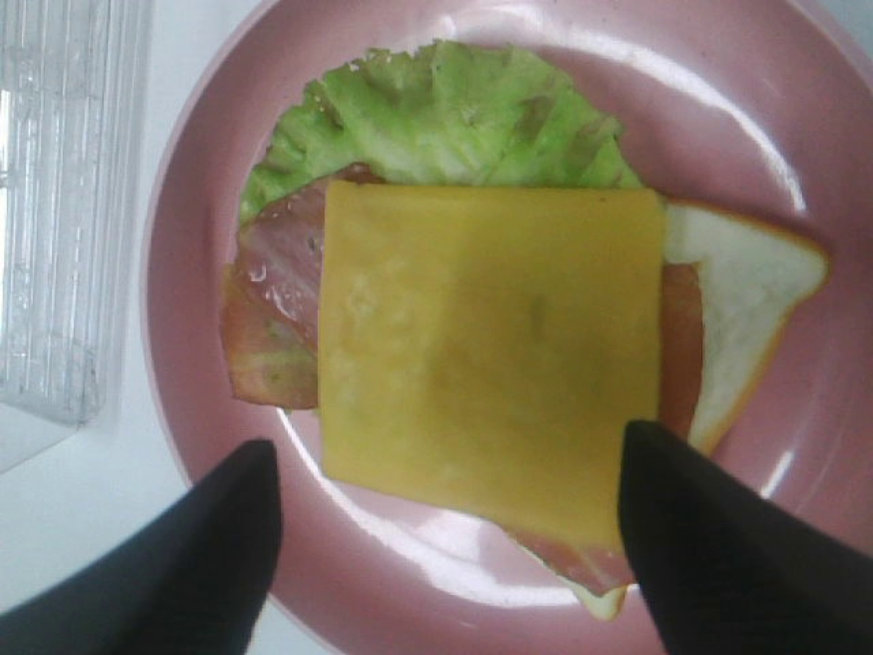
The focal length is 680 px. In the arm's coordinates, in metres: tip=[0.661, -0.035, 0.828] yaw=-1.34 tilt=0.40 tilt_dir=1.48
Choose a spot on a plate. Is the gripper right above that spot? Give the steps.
Plate: at (744, 108)
Going straight down, the gripper lands at: (499, 397)
Error right in the picture ~ 0.046 m
Error up in the picture ~ 0.066 m
Picture right, in the arm's axes = (cos(yaw), sin(yaw)) = (cos(-1.34), sin(-1.34)) = (0.229, -0.973)
Picture up, in the arm's axes = (-sin(yaw), cos(yaw)) = (0.973, 0.229)
Move = error right * picture right + error up * picture up = 0.046 * (0.229, -0.973) + 0.066 * (0.973, 0.229) = (0.075, -0.030) m
Target = tip + move = (0.661, -0.035) + (0.075, -0.030) = (0.736, -0.065) m
Distance to move = sqrt(0.075**2 + (-0.030)**2) = 0.081 m
Lined up (within 0.02 m)? 0.081 >= 0.02, so no
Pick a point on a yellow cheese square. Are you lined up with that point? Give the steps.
Yellow cheese square: at (489, 341)
Going straight down, the gripper lands at: (499, 397)
Error right in the picture ~ -0.004 m
Error up in the picture ~ 0.013 m
Picture right, in the arm's axes = (cos(yaw), sin(yaw)) = (cos(-1.34), sin(-1.34)) = (0.229, -0.973)
Picture up, in the arm's axes = (-sin(yaw), cos(yaw)) = (0.973, 0.229)
Move = error right * picture right + error up * picture up = -0.004 * (0.229, -0.973) + 0.013 * (0.973, 0.229) = (0.012, 0.007) m
Target = tip + move = (0.661, -0.035) + (0.012, 0.007) = (0.673, -0.028) m
Distance to move = sqrt(0.012**2 + 0.007**2) = 0.014 m
Lined up (within 0.02 m)? 0.014 < 0.02, so yes
